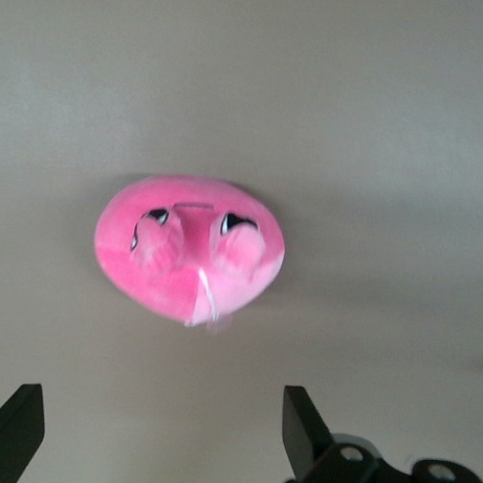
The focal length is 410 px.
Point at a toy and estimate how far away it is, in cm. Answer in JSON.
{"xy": [188, 248], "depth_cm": 33.6}
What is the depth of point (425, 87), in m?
0.441
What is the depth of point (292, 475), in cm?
55.9
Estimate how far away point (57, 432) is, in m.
0.553
